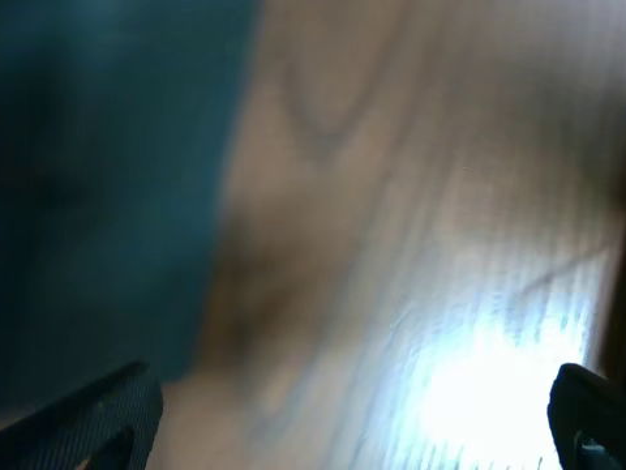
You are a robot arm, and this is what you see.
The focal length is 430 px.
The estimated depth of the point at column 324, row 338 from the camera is 20.2 cm.
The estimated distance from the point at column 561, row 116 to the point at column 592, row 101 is 2.0 cm.
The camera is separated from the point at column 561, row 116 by 20.9 cm.
